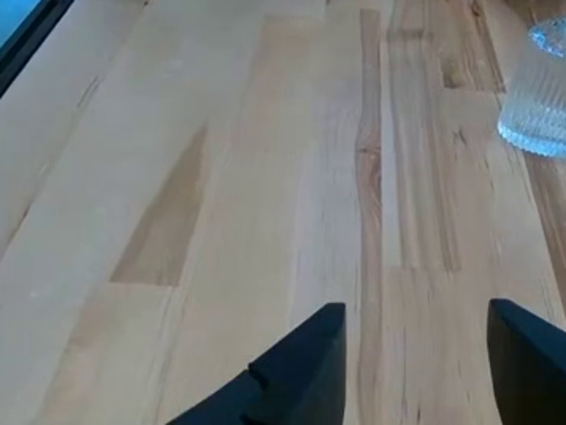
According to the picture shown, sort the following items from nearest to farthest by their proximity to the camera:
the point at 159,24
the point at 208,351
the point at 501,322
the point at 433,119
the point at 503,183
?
the point at 501,322
the point at 208,351
the point at 503,183
the point at 433,119
the point at 159,24

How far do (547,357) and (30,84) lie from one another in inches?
13.84

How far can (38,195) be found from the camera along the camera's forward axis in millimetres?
285

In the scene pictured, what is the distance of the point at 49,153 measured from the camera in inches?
12.05

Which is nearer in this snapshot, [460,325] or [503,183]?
[460,325]

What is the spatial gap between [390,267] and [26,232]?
0.580ft

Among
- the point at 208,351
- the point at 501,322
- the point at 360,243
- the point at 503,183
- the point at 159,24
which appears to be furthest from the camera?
the point at 159,24

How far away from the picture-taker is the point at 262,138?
312mm

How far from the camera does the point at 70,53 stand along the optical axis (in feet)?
1.220

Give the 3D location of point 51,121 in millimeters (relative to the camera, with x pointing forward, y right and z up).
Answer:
(325, -131, 52)

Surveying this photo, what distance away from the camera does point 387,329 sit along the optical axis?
225 millimetres

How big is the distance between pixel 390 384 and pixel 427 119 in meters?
0.180

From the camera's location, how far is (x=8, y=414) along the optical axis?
0.210 metres

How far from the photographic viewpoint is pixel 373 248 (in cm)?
25.5

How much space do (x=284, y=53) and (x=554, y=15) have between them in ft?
0.778

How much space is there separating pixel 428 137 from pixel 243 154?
113 mm

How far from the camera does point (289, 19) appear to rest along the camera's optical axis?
1.316 feet

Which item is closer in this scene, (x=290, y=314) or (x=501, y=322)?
(x=501, y=322)

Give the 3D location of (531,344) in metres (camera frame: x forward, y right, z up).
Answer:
(0.075, 0.039, -0.021)

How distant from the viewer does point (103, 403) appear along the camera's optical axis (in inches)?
8.26

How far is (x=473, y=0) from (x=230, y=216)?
12.01 inches

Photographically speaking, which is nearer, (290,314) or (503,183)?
(290,314)

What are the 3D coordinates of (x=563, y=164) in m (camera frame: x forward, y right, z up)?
(0.292, 0.171, 0.030)
